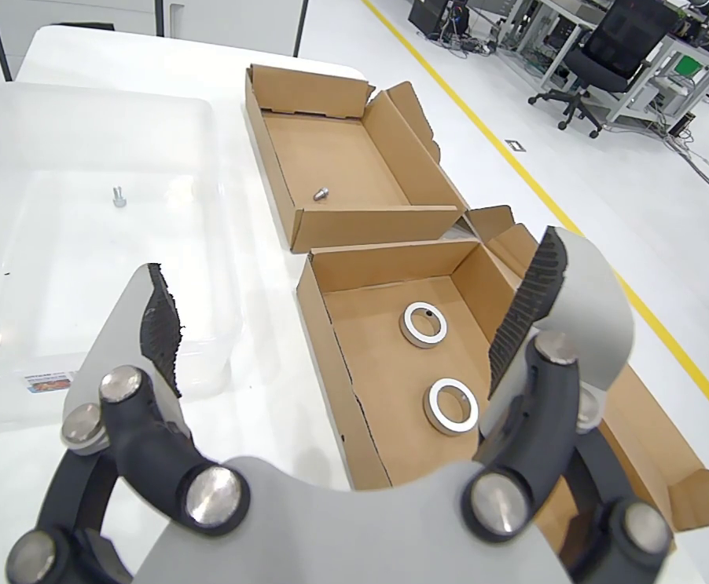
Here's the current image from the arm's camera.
[request] Report the depth value at the spot at pixel (380, 147). Answer in feet. A rough figure will do.
[reply] 2ft
[request] From where the camera is, is the spot at pixel (289, 42) the more distant one compared to the spot at pixel (389, 58)? (yes/no)
[reply] No
[request] Which sits further from the lens, the spot at pixel (501, 3) or the spot at pixel (78, 563)?
[reply] The spot at pixel (501, 3)
[request] the spot at pixel (513, 137) further than 20ft from cam
(yes/no)
[reply] No
[request] Let me know the depth of the spot at pixel (321, 55). Answer in feet. A rough figure will do.
[reply] 8ft
